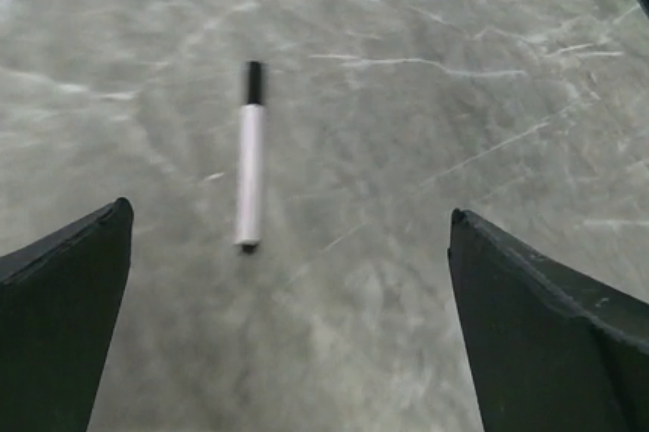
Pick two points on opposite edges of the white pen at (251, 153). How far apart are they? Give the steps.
Physical span ~ 12.3 cm
Edge pixels: (247, 252), (256, 62)
Apparent span = sqrt((256 - 247)**2 + (252 - 62)**2) = 190 px
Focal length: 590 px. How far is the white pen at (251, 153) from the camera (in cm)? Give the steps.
Distance from the camera = focal length * physical span / apparent span = 590 * 12.3 / 190 = 38.2 cm
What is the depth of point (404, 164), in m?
0.35
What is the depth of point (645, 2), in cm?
34.8
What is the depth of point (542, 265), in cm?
10.5
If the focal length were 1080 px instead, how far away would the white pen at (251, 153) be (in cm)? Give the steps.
Distance from the camera = focal length * physical span / apparent span = 1080 * 12.3 / 190 = 69.9 cm
